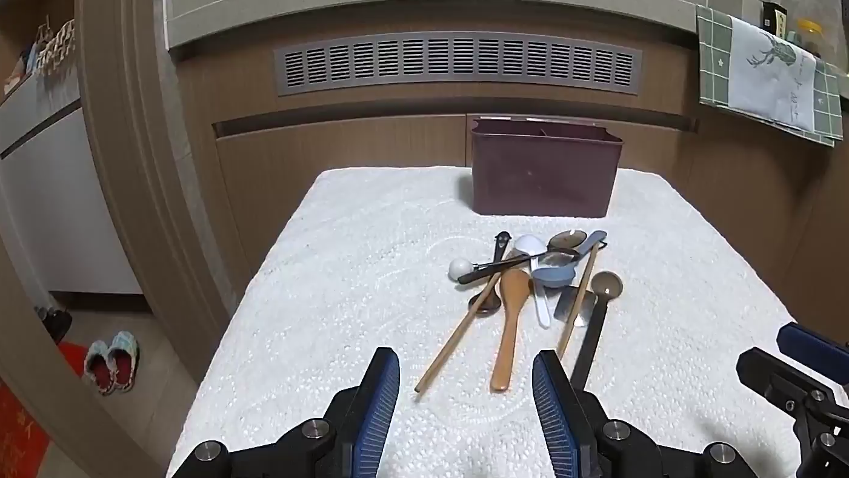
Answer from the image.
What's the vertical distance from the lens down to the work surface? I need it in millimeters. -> 216 mm
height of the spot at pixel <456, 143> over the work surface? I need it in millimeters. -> 39 mm
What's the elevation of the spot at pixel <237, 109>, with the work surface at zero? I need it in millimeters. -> 129 mm
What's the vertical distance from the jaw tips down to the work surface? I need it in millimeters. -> 113 mm
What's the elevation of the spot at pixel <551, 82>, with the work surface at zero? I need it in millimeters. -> 144 mm
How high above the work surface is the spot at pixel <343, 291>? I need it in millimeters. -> 0 mm
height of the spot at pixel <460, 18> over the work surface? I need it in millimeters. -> 240 mm
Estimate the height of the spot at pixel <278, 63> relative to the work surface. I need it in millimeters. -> 192 mm
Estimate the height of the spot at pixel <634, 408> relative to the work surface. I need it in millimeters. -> 0 mm
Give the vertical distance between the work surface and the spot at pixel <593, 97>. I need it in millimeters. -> 125 mm
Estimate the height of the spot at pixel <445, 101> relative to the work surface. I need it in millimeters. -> 106 mm
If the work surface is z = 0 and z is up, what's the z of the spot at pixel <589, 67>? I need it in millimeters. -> 176 mm
